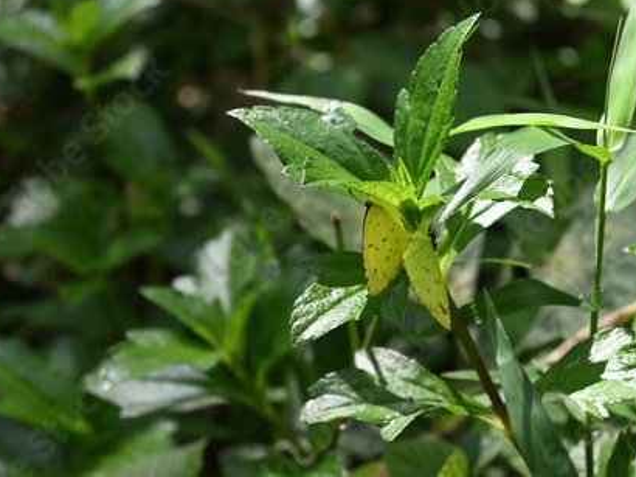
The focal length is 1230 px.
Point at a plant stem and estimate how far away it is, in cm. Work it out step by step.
Position in the image: (599, 249)
Edge pixels: (593, 334), (605, 162)
Apparent span = √((605 − 593)² + (334 − 162)²) = 172 px
True span ≈ 4.2 cm
Distance = focal length × true span / apparent span = 1230 × 4.2 / 172 = 30.0 cm
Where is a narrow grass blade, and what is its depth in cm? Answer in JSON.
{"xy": [531, 121], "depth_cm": 28.3}
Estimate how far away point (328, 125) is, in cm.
29.1
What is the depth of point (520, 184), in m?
0.277
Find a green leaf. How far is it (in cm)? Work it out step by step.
Position in the image: (385, 393)
Edge pixels: (311, 392), (487, 410)
Apparent span = √((487 − 311)² + (410 − 392)²) = 177 px
True span ≈ 4.4 cm
Distance = focal length × true span / apparent span = 1230 × 4.4 / 177 = 30.6 cm
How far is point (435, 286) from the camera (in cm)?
27.9
